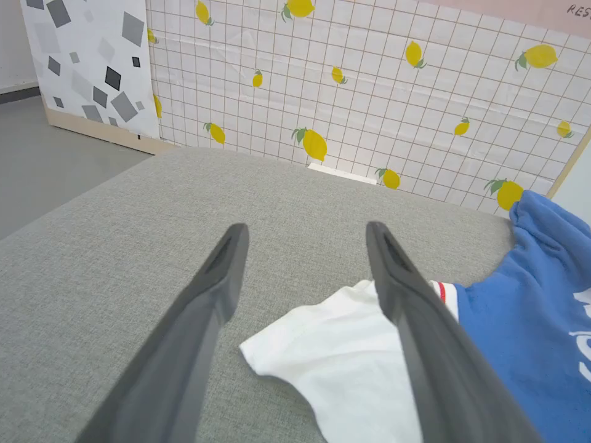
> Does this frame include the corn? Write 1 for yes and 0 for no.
0
